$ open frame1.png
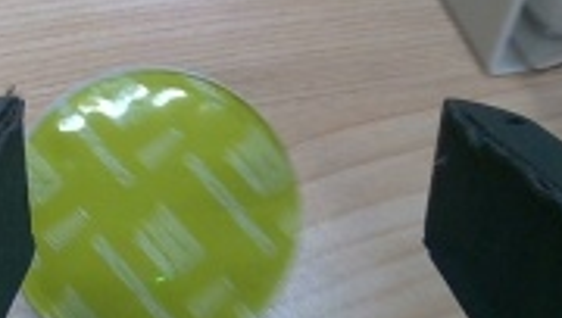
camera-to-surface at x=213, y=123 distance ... 10.3 centimeters
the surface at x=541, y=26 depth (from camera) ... 19.1 centimeters
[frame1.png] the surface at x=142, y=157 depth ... 9.9 centimeters
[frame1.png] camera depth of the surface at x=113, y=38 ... 18.4 centimeters
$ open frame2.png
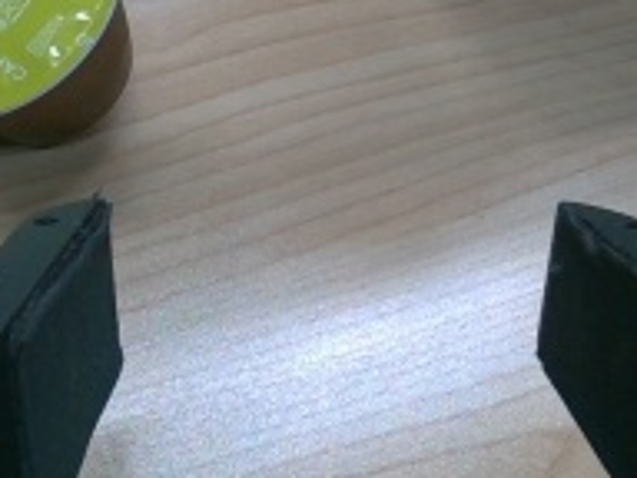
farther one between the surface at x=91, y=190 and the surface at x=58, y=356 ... The surface at x=91, y=190
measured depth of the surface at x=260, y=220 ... 15.9 centimeters
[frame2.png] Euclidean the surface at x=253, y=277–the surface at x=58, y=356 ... 7.3 centimeters
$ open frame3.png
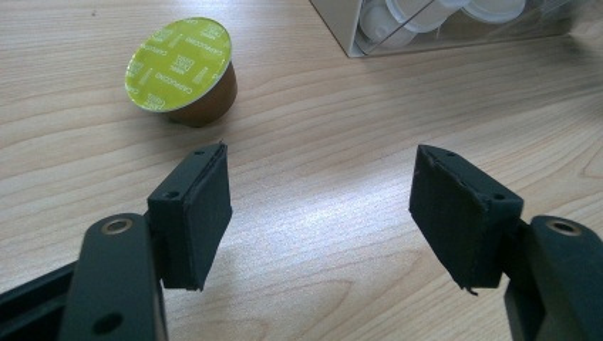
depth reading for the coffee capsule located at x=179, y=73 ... 13.4 centimeters
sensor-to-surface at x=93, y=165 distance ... 14.2 centimeters
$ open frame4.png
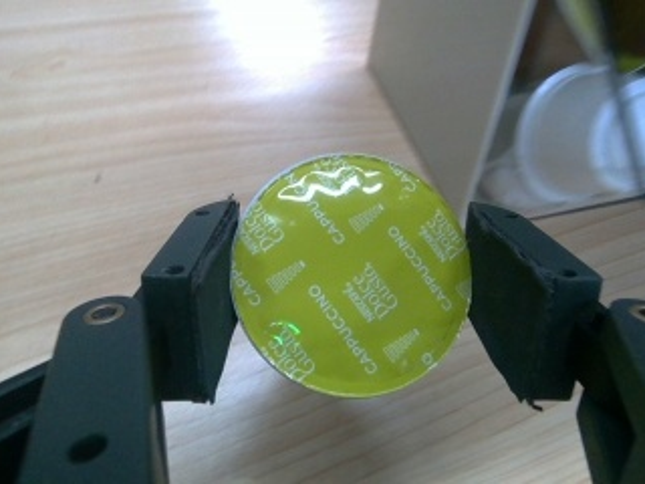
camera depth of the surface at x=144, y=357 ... 6.1 centimeters
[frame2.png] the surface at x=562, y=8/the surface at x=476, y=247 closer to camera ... The surface at x=476, y=247
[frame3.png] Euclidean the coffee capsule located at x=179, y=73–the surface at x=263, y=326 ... 11.1 centimeters
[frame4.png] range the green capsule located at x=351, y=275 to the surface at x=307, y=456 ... 8.8 centimeters
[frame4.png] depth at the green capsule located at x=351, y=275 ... 8.9 centimeters
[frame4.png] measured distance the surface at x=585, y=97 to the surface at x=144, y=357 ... 15.2 centimeters
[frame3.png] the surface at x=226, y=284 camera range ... 12.4 centimeters
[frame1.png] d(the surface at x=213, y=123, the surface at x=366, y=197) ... 7.6 centimeters
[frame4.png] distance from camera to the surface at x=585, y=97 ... 14.3 centimeters
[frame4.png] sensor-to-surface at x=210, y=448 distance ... 14.6 centimeters
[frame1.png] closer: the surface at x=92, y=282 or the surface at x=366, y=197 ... The surface at x=92, y=282
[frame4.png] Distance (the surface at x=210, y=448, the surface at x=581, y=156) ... 15.7 centimeters
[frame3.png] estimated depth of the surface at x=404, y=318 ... 12.9 centimeters
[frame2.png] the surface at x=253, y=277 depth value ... 15.1 centimeters
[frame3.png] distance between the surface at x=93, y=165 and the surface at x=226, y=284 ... 8.4 centimeters
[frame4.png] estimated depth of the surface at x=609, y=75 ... 14.2 centimeters
